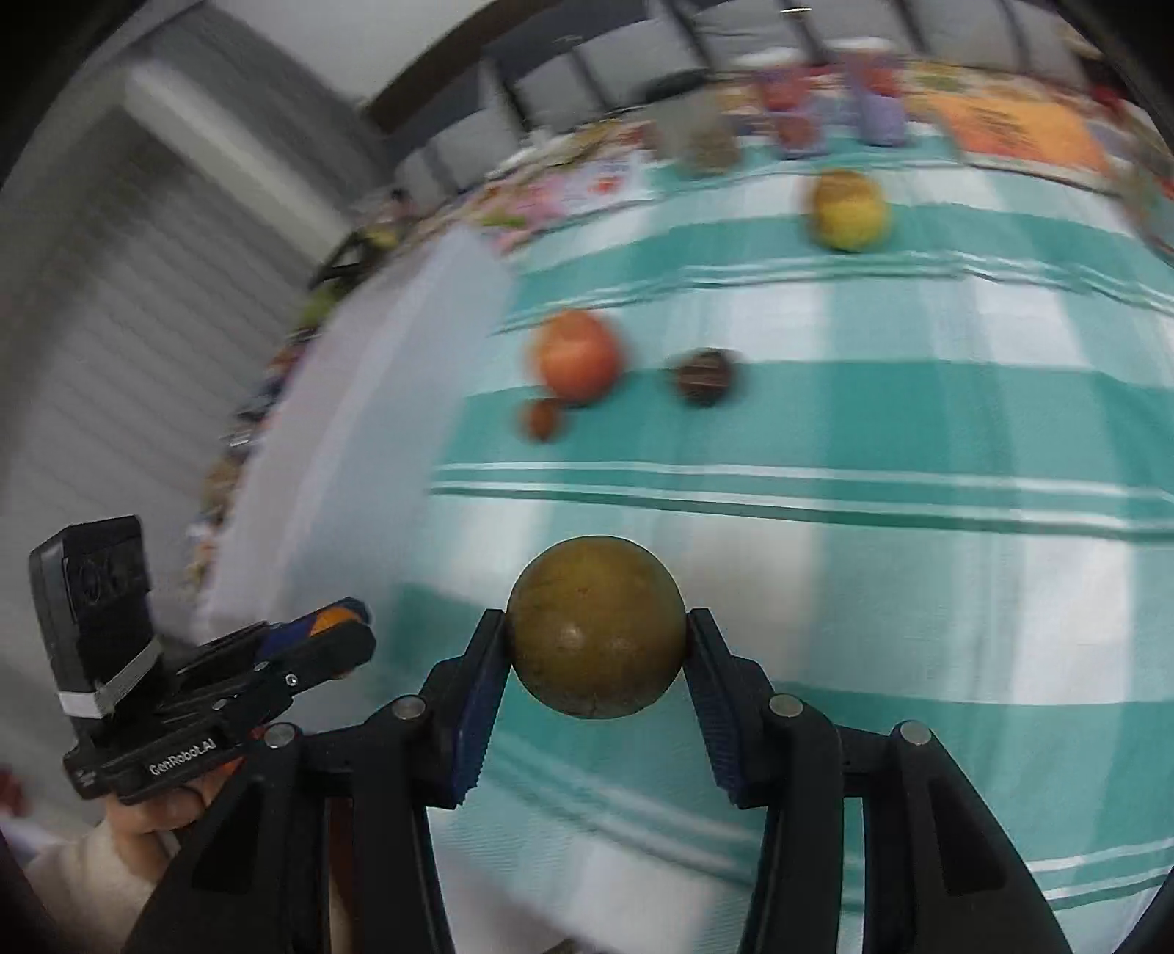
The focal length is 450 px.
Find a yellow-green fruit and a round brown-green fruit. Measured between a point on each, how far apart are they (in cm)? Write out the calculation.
Yellow-green fruit: at (850, 207), depth ≈ 20.8 cm
Round brown-green fruit: at (596, 610), depth ≈ 9.8 cm
Difference in the image plane ≈ 26.9 cm
Depth difference = 20.8 − 9.8 = 11.0 cm
Distance = √(difference in the image plane² + depth difference²) = √(26.9² + 11.0²) = 29.1 cm
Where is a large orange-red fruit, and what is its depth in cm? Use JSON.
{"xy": [577, 356], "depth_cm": 27.0}
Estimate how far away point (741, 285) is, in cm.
28.3
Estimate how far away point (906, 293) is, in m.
0.209
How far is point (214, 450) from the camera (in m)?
2.208
